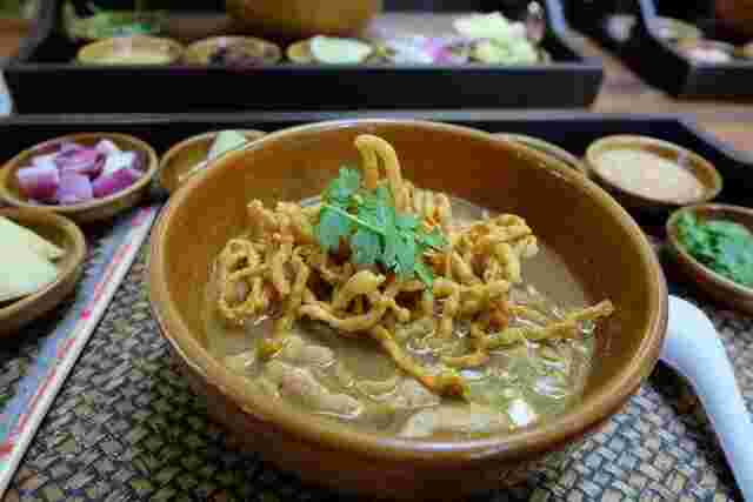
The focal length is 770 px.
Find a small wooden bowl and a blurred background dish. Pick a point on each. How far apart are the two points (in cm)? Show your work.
Small wooden bowl: pixel (660, 151), depth ~ 39.9 cm
Blurred background dish: pixel (131, 51), depth ~ 46.4 cm
Gap across the image ~ 30.3 cm
Depth gap = 46.4 - 39.9 = 6.5 cm
Straight-line distance = sqrt(gap across the image**2 + depth gap**2) = sqrt(30.3**2 + 6.5**2) = 31.0 cm
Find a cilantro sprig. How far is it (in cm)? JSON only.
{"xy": [374, 228], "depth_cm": 25.4}
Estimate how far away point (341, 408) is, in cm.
23.4
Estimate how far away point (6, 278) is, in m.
0.28
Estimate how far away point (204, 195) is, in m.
0.27
